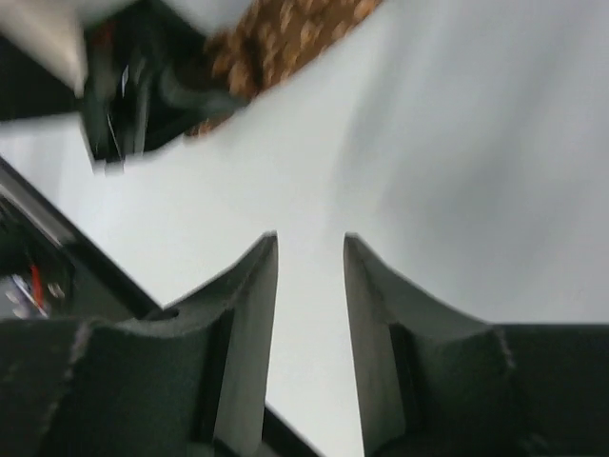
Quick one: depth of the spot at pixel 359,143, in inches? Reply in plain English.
In camera coordinates, the spot at pixel 359,143 has a depth of 8.8 in.
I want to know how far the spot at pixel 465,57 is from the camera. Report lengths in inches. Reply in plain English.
Measured from the camera, the spot at pixel 465,57 is 7.6 in away.
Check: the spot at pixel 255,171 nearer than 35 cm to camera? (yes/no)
yes
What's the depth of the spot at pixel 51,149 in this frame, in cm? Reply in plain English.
The z-distance from the camera to the spot at pixel 51,149 is 43.3 cm.
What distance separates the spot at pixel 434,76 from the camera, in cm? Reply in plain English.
The estimated depth of the spot at pixel 434,76 from the camera is 20.0 cm.
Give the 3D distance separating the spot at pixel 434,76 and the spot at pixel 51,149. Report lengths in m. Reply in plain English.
distance from the spot at pixel 434,76 to the spot at pixel 51,149 is roughly 0.437 m
